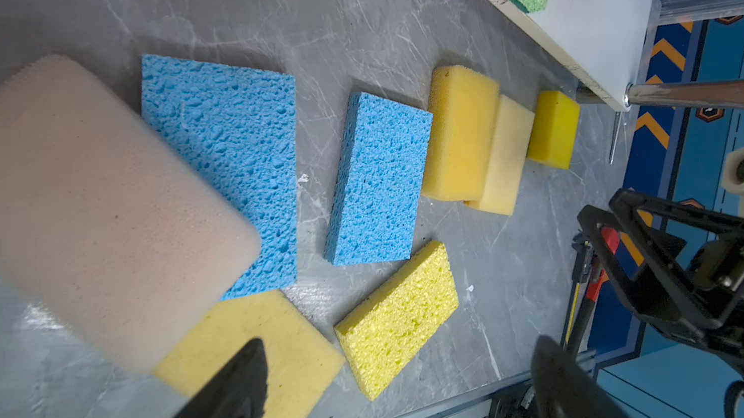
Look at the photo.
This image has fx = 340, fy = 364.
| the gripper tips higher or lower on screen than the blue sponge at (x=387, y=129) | lower |
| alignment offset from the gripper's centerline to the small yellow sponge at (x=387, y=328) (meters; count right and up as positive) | -0.01, -0.16 |
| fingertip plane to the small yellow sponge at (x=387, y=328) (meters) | 0.14 |
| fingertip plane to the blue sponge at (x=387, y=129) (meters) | 0.18 |
